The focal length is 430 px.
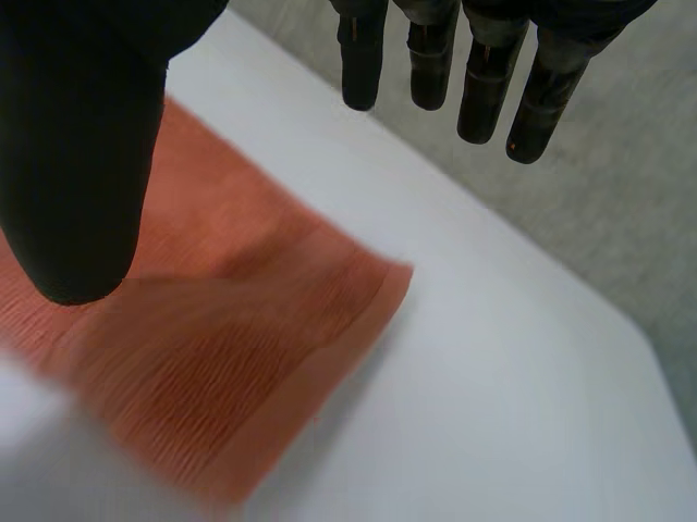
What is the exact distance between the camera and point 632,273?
54.2 cm

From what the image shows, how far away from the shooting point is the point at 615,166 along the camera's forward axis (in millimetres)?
505

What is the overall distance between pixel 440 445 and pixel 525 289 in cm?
26.2

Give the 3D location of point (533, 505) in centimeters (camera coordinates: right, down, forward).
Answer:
(12.5, 16.5, 28.2)

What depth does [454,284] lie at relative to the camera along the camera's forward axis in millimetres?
415

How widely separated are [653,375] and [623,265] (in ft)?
0.446

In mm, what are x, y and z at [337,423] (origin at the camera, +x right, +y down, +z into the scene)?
(-4, 97, 250)

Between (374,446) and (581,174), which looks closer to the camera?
(374,446)

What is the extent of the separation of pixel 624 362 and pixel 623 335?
0.172 feet

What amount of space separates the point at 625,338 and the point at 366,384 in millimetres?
411

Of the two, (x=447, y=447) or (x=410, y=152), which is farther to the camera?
(x=410, y=152)

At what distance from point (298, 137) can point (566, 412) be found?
1.198 feet

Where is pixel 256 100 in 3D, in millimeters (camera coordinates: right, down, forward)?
(-96, -171, 466)

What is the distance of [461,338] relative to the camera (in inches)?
14.06

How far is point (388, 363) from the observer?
0.300 metres

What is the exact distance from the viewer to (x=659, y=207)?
0.502 meters

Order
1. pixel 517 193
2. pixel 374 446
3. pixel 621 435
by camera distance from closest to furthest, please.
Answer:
pixel 374 446
pixel 621 435
pixel 517 193

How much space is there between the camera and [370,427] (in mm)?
259

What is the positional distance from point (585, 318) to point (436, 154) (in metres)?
0.276

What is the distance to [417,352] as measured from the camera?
32.1cm

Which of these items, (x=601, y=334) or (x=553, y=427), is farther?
(x=601, y=334)

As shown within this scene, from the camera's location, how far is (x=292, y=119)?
1.563 ft

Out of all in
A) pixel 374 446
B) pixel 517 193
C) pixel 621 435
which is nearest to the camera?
pixel 374 446
